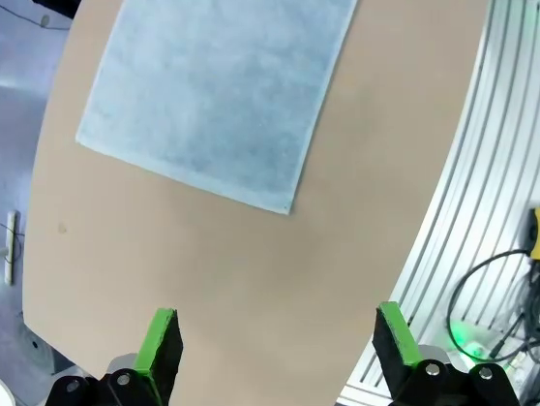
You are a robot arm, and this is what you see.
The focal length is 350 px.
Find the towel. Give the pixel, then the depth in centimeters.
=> (x=225, y=76), 42 cm
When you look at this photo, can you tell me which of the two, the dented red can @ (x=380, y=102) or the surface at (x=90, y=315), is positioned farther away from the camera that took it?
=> No dented red can in view.
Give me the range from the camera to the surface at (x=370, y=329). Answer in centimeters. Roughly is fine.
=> 41 cm.
